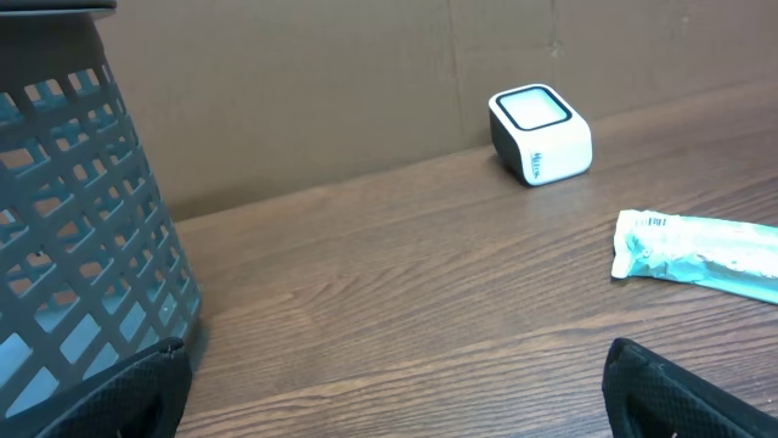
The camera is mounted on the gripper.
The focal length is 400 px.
Q1. How far ahead of your fingertips is the basket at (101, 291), counting only the way the gripper faces in inches? Round it.
A1. 4 inches

Q2. please estimate depth for the teal snack packet
In inches, please. Round it.
A2. 12 inches

Q3. Do you need to move left to be aligned with the teal snack packet?
A3. Nope

